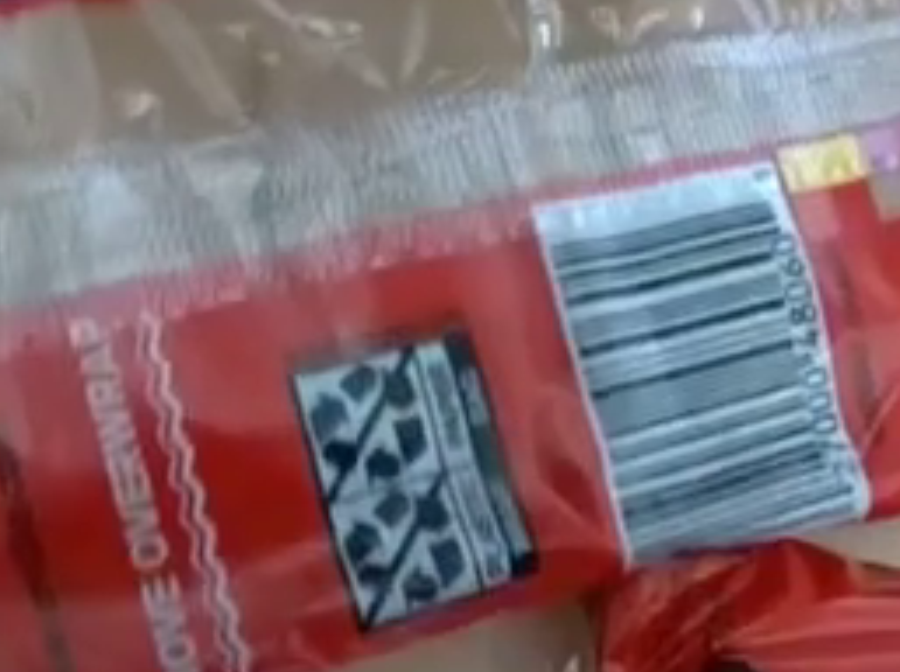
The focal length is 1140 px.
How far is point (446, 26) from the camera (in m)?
0.102
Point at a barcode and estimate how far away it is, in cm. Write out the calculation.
Position in the image: (709, 362)
Edges: (659, 187), (750, 540)
Apparent size = sqrt((750 - 659)**2 + (540 - 187)**2) = 365 px
True size ~ 3.4 cm
Depth = focal length * true size / apparent size = 1140 * 3.4 / 365 = 10.6 cm
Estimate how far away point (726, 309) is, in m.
0.106
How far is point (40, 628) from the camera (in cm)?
9.0
